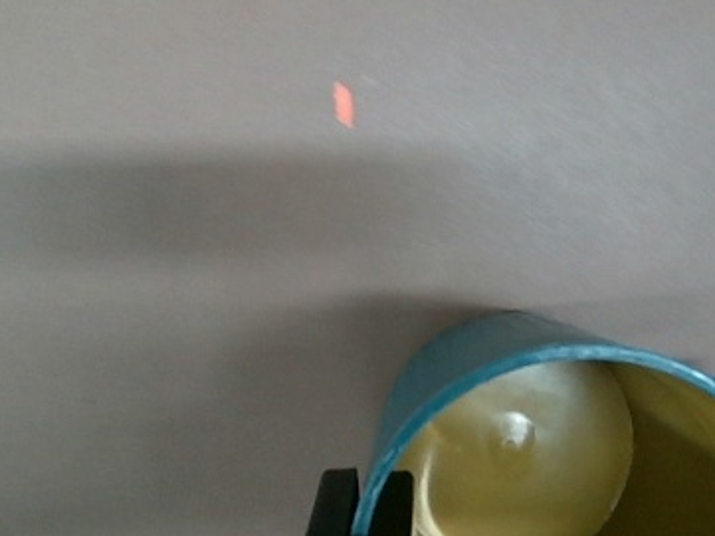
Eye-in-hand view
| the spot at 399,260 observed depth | 217 millimeters |
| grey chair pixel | not in frame |
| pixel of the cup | 630,529 |
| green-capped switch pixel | green-capped switch not found |
